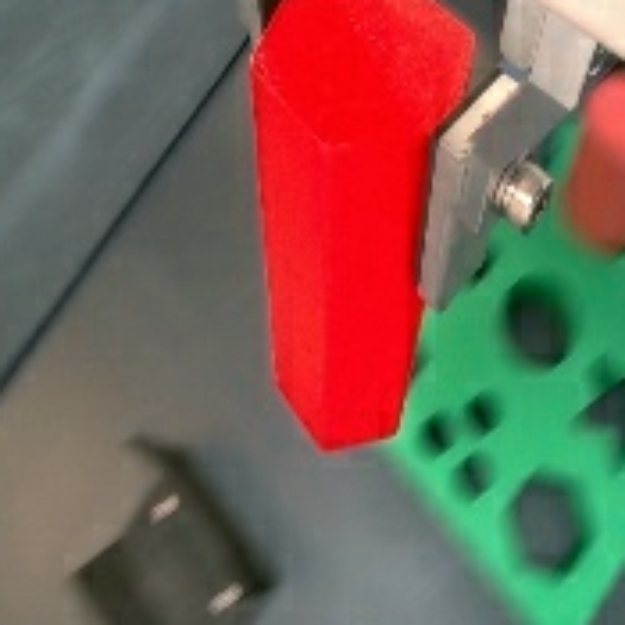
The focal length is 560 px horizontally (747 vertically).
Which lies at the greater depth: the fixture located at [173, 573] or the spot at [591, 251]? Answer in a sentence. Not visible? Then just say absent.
Of the fixture located at [173, 573] and the spot at [591, 251], the camera is farther from the fixture located at [173, 573].

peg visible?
Yes.

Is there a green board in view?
Yes.

